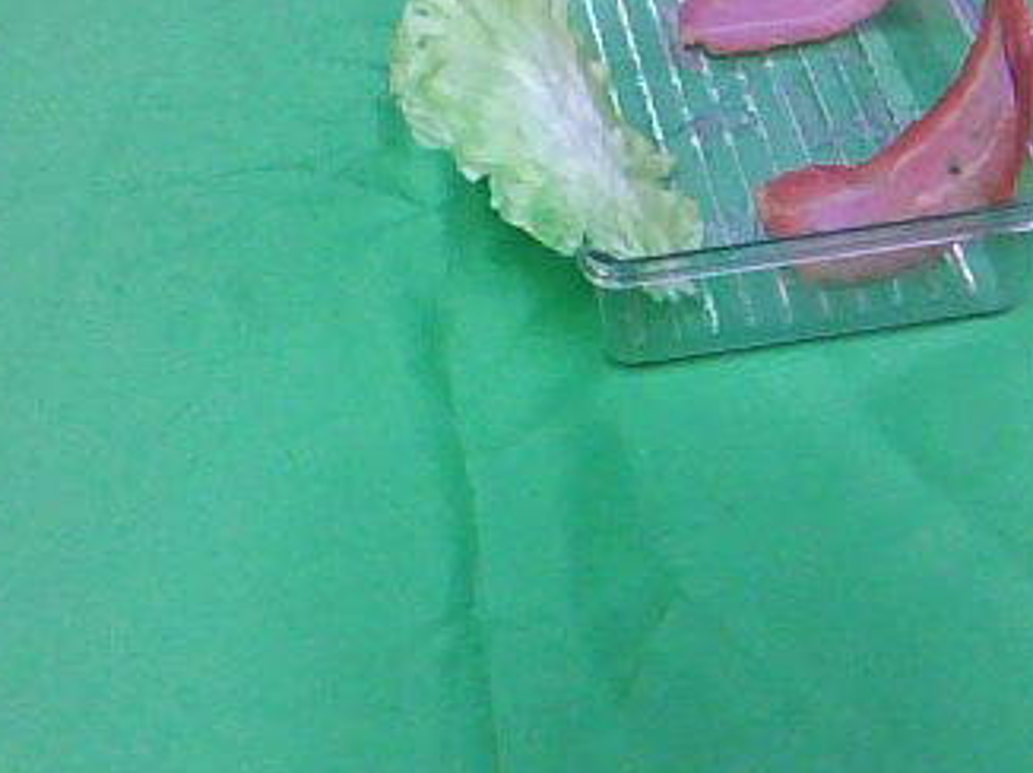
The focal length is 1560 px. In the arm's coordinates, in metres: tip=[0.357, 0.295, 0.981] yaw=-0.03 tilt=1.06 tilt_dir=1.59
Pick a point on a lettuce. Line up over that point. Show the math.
Lettuce: at (499, 87)
Going straight down, the gripper lands: below the picture
Gap right in the picture ~ -0.013 m
Gap up in the picture ~ 0.263 m
Picture right, in the arm's axes = (cos(yaw), sin(yaw)) = (cos(-0.03), sin(-0.03)) = (1.000, -0.030)
Picture up, in the arm's axes = (-sin(yaw), cos(yaw)) = (0.030, 1.000)
Move = gap right * picture right + gap up * picture up = -0.013 * (1.000, -0.030) + 0.263 * (0.030, 1.000) = (-0.005, 0.263) m
Target = tip + move = (0.357, 0.295) + (-0.005, 0.263) = (0.352, 0.558) m
Distance to move = sqrt((-0.005)**2 + 0.263**2) = 0.263 m
Lined up before the move (within 0.02 m)? 0.263 >= 0.02, so no
